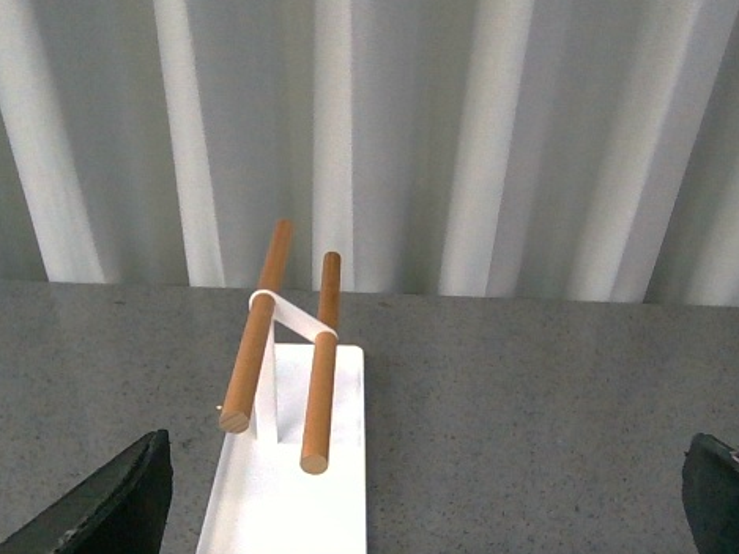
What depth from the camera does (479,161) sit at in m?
0.636

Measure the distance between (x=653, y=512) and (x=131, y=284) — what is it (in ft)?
1.895

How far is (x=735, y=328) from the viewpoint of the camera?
0.686 meters

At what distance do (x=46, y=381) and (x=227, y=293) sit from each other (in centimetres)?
21.4

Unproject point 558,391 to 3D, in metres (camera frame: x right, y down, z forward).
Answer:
(0.171, 0.104, 0.564)

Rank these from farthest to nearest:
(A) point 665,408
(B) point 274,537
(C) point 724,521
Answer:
(A) point 665,408 → (B) point 274,537 → (C) point 724,521

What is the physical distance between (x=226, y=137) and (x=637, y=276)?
0.471 metres

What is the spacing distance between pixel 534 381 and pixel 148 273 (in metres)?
0.446

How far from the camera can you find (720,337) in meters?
0.667

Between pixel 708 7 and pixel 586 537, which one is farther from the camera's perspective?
pixel 708 7

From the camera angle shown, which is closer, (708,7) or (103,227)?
(708,7)

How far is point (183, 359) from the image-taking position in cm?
58.4

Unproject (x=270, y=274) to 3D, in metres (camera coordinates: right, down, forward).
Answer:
(-0.070, -0.001, 0.443)

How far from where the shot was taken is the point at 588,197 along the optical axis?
689mm

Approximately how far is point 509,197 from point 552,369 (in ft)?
0.601

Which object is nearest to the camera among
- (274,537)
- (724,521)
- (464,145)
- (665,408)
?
(724,521)

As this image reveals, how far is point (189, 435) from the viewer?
0.490 meters

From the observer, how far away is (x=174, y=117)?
61.0 centimetres

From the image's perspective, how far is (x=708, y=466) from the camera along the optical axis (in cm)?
9.1

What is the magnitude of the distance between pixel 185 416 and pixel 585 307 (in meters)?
0.450

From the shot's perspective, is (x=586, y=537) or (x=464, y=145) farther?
(x=464, y=145)

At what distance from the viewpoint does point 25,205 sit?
0.681m

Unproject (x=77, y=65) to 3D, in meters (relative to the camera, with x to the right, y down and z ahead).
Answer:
(-0.271, -0.196, 0.595)
